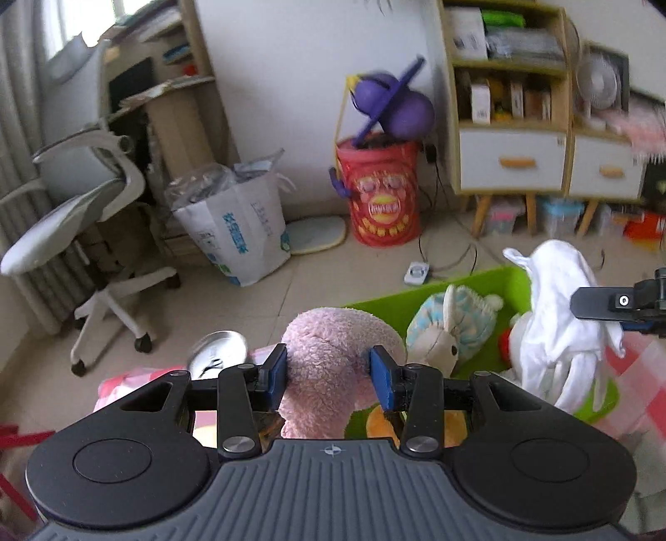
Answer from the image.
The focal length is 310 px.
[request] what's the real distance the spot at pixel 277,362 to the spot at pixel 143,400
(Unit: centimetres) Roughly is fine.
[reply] 6
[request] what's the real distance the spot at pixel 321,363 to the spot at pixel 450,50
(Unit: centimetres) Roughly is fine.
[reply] 85
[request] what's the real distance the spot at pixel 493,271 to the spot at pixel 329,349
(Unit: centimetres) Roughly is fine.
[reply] 26
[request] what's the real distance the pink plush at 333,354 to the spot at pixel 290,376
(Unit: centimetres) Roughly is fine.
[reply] 2
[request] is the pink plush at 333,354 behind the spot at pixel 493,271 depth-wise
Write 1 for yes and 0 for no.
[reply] 0
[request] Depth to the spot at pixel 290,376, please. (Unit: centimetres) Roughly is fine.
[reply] 13
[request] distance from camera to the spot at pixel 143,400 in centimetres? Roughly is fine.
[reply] 8
